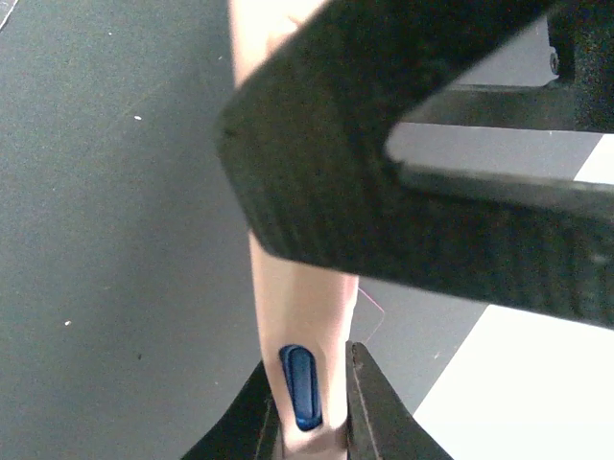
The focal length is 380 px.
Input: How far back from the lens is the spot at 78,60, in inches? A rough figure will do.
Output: 7
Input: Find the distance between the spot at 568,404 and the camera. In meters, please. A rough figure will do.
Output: 0.54
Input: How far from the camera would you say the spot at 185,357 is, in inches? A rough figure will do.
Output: 11
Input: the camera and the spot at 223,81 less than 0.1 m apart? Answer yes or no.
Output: No.
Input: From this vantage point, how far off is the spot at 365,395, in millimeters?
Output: 68
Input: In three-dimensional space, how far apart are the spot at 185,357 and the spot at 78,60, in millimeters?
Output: 214
